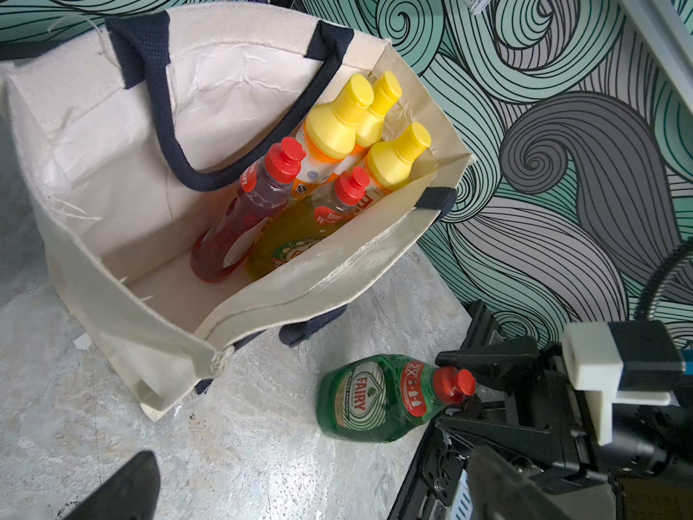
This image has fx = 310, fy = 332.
[request] Which way should the gripper move sideways to back away from the red bottle near 221,249, left or right, from the camera's view?
1: right 2: left
[reply] 1
[request] Does nudging the red bottle near 221,249 toward the left edge of the picture mean closing in on the green bottle near 384,393 sideways?
1: no 2: yes
[reply] 1
